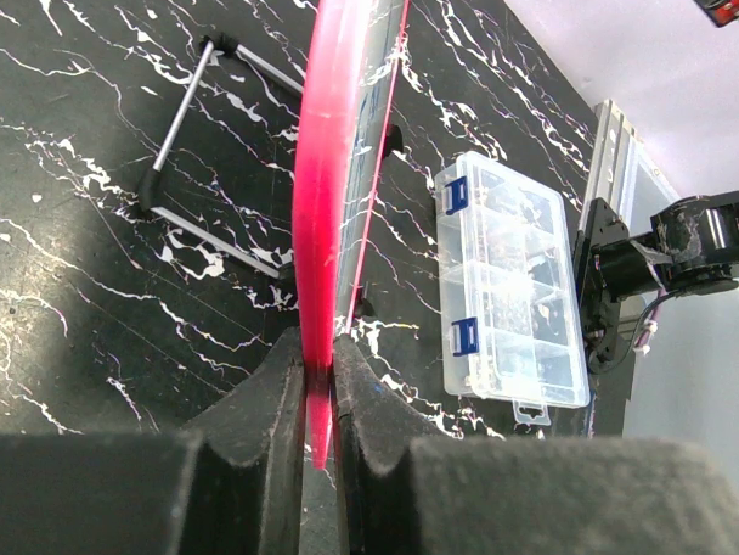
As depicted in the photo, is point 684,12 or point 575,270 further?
point 684,12

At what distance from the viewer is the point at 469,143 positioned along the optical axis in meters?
0.526

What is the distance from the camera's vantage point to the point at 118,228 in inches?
11.22

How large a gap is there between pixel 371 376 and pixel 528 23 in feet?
2.297

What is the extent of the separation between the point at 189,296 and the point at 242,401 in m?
0.227

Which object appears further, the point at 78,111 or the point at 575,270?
the point at 575,270

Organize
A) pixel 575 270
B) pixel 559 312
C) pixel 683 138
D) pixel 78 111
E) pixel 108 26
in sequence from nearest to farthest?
1. pixel 78 111
2. pixel 108 26
3. pixel 559 312
4. pixel 575 270
5. pixel 683 138

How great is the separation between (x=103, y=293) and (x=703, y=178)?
859mm

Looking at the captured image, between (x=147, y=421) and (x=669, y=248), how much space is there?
0.496 m

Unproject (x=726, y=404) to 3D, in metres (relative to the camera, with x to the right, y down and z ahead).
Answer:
(0.481, 0.172, 0.745)

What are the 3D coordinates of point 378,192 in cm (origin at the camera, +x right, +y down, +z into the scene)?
(0.7, -6.8, 42.6)

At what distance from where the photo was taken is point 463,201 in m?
0.433

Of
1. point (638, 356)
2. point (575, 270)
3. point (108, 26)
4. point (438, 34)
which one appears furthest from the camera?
point (638, 356)

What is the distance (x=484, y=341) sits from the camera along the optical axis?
39.3 centimetres

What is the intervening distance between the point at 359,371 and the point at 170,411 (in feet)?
0.677

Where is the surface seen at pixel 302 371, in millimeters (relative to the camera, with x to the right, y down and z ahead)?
(-14, 20, 108)

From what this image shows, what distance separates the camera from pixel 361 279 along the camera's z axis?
0.389 meters

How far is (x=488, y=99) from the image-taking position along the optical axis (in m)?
0.570

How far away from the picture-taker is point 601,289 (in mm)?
590

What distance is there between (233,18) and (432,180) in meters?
0.209

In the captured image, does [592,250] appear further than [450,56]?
Yes

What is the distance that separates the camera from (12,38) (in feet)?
0.897

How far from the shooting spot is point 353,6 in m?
0.071
